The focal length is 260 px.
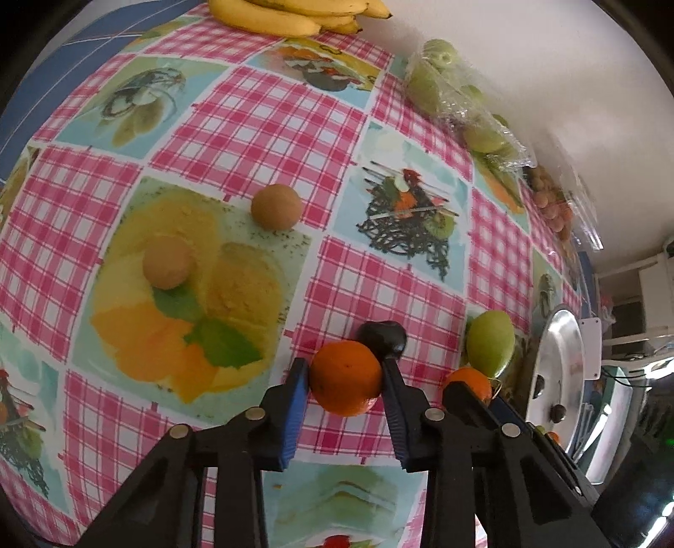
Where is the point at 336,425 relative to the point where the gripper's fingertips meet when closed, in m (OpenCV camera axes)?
(-0.003, 0.039, 0.004)

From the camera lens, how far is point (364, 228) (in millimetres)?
162

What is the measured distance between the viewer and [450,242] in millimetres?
194

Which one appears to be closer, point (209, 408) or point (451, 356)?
point (209, 408)

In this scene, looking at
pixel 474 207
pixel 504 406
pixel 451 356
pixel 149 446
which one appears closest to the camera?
pixel 149 446

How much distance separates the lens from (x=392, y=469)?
143 mm

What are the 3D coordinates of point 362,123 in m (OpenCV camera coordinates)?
(0.017, -0.141, 0.177)

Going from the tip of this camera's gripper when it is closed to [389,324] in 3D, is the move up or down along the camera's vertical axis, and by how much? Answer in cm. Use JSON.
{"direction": "up", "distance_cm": 2.0}

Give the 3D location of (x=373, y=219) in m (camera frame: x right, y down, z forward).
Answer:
(0.022, -0.051, 0.166)

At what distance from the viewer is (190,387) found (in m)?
0.11

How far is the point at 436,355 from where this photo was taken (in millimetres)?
170

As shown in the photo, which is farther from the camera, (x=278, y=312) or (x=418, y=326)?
(x=418, y=326)

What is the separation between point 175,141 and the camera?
0.387ft

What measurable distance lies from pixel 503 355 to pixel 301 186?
0.579 feet

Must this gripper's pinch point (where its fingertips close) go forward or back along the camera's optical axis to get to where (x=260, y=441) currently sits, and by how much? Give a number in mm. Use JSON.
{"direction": "back", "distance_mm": 65}

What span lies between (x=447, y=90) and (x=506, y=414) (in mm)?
274

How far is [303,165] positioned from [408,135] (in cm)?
11.4

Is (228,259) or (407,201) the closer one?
(228,259)

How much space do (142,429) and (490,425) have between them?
0.18 m

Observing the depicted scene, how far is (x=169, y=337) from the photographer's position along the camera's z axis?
10.7cm

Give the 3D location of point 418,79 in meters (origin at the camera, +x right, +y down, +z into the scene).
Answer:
(0.077, -0.214, 0.180)

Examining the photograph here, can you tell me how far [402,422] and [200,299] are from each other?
107 millimetres

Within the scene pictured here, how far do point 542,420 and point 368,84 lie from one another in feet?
1.48

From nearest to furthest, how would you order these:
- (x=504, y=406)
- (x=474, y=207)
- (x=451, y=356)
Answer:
(x=504, y=406), (x=451, y=356), (x=474, y=207)

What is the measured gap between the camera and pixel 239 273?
127mm

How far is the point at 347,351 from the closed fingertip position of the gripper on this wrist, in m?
0.02

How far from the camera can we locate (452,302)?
184mm
